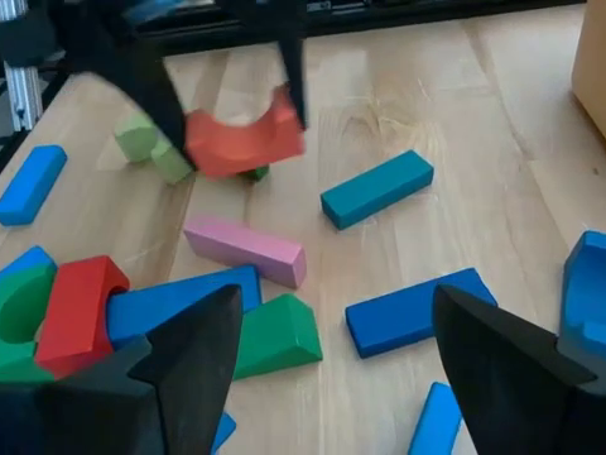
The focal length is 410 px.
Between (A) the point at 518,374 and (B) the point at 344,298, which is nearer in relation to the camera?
(A) the point at 518,374

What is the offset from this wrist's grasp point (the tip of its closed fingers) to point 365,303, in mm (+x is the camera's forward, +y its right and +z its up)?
(99, 22, -20)

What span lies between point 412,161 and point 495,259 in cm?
8.1

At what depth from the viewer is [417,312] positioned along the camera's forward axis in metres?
0.201

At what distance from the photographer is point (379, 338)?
0.644 feet

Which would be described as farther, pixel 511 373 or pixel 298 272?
pixel 298 272

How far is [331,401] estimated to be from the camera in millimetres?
194

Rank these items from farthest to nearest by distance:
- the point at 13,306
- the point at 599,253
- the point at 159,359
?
the point at 13,306
the point at 599,253
the point at 159,359

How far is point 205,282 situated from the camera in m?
0.229

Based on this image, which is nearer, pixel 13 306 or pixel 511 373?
pixel 511 373

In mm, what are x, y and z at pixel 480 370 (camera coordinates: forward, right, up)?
(82, 36, -29)

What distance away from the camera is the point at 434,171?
0.278m

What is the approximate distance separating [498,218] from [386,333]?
10.7 centimetres

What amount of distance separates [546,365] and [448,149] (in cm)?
24.7

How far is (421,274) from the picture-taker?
0.753ft

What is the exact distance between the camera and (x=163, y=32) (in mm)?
448

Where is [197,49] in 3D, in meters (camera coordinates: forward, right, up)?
(0.438, -0.113, 0.191)

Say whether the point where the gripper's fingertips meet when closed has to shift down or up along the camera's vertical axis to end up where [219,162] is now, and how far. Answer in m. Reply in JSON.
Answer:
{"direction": "up", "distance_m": 0.055}

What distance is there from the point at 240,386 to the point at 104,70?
167 millimetres

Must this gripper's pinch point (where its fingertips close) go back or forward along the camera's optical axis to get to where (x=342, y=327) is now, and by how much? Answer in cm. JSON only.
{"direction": "forward", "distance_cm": 10.7}

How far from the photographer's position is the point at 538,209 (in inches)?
9.69

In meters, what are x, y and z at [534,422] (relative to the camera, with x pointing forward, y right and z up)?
(0.067, 0.038, -0.032)

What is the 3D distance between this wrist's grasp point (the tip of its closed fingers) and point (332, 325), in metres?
0.114

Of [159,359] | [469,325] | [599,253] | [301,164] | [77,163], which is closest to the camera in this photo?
[159,359]

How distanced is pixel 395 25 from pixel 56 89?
0.361 meters

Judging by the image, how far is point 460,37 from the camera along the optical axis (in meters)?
0.383

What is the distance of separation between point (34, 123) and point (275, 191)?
0.276 metres
